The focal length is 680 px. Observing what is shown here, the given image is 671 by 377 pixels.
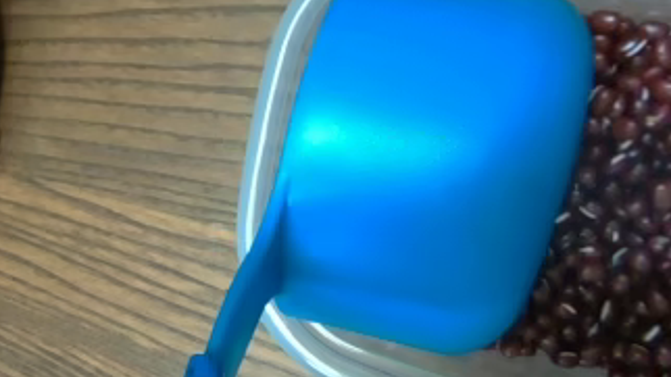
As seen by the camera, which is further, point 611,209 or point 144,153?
point 144,153

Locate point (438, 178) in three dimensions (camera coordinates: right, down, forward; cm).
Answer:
(1.9, -0.2, 13.7)

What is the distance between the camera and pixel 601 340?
0.192 metres

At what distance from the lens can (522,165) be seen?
0.142m

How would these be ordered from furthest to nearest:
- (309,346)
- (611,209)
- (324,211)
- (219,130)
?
(219,130), (611,209), (309,346), (324,211)

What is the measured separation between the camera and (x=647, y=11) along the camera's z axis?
17.7cm

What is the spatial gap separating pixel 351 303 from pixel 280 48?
0.064m

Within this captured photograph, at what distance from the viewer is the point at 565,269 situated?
0.196 meters

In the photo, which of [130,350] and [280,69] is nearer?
[280,69]

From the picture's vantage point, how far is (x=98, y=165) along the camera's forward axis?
0.264 meters

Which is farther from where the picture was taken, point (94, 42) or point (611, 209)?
point (94, 42)

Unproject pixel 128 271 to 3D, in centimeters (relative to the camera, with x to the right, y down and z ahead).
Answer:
(-8.3, 3.3, 26.1)

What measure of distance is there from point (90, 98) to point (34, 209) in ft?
0.179

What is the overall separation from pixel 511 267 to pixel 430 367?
0.044 metres

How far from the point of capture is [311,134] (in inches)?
5.31

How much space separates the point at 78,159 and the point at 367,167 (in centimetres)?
17.2

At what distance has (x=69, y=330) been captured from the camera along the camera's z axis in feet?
0.881

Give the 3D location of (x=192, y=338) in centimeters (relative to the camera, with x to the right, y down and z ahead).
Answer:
(-5.5, 5.8, 25.4)

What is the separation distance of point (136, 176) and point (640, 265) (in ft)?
0.566

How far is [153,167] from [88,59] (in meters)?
0.054

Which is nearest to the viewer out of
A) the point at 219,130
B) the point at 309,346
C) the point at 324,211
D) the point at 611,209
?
the point at 324,211

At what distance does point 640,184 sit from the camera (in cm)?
19.1

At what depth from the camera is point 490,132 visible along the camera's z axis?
0.456ft
